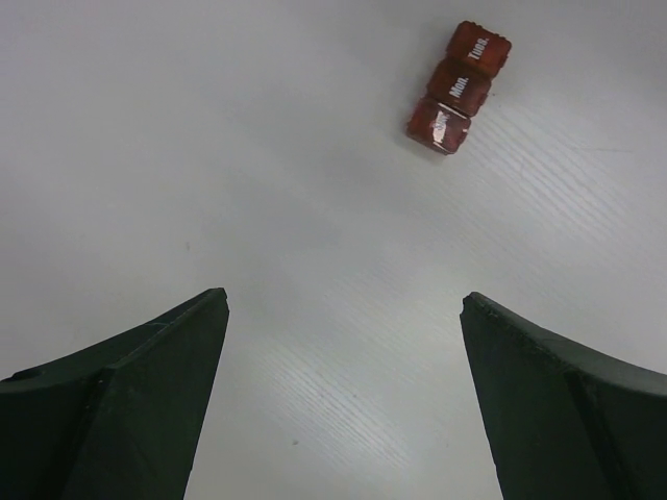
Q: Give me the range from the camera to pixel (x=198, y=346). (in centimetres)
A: about 12.2 centimetres
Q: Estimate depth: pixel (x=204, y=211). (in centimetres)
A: about 31.7 centimetres
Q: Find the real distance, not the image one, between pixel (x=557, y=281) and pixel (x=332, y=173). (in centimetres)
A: about 18.7 centimetres
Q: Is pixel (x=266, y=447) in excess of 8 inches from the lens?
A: yep
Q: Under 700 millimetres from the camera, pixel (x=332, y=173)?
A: yep
